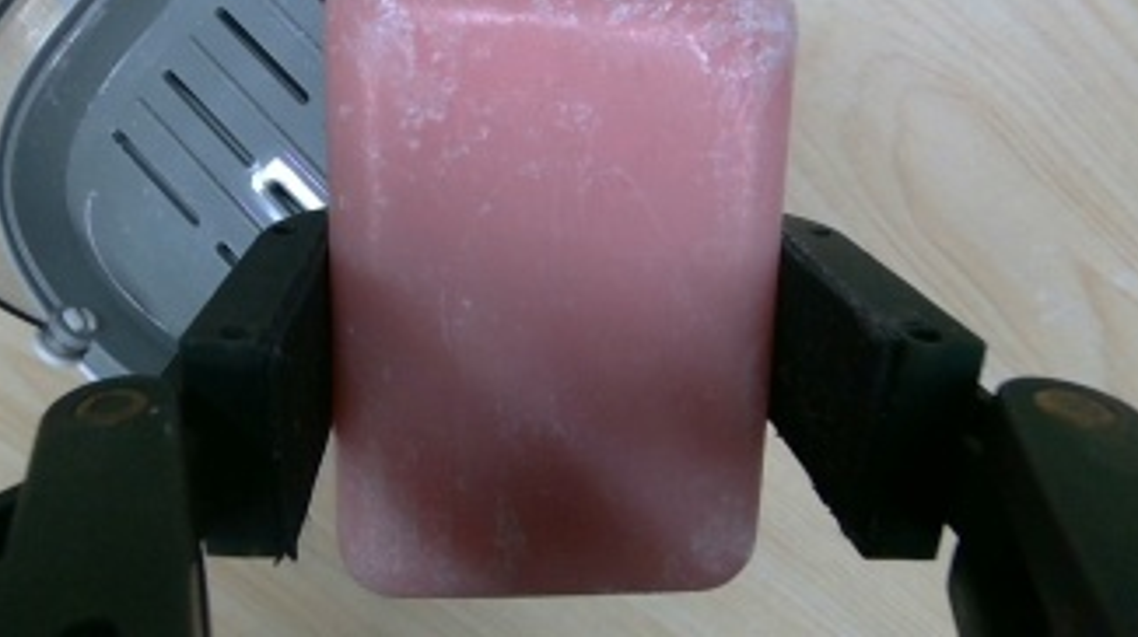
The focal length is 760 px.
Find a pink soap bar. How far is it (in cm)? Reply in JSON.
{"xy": [558, 85], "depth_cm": 7.8}
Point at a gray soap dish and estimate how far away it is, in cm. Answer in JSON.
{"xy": [117, 145], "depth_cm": 14.9}
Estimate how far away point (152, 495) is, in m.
0.057
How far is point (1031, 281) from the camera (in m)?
0.195
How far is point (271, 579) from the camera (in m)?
0.212
